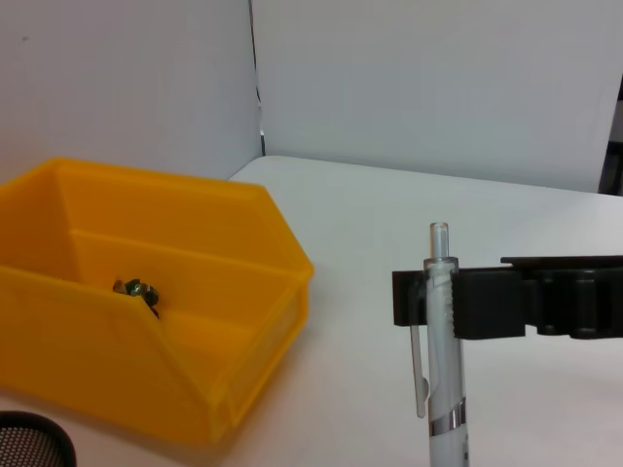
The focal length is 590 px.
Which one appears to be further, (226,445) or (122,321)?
(226,445)

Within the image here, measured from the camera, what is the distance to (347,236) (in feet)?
1.882

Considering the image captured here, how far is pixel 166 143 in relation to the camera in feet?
1.937

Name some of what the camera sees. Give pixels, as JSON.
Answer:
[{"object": "small dark green scrap", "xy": [138, 291]}]

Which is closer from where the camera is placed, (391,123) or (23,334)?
(23,334)

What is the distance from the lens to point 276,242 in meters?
0.410

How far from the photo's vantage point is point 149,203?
43.6 cm

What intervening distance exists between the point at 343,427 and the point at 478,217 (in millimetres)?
302

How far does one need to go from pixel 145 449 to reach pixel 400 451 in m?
0.154

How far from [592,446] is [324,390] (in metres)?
0.163

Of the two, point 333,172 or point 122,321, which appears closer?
point 122,321

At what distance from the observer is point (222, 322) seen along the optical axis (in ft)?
1.501

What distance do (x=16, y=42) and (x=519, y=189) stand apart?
19.46 inches

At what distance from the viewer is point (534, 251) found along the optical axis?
1.751 feet

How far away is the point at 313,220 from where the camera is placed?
23.88 inches

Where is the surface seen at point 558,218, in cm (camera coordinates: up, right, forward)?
(1.7, 24.7, 58.4)

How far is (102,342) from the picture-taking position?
12.73 inches

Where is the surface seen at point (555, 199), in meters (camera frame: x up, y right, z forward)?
(0.037, 0.258, 0.616)
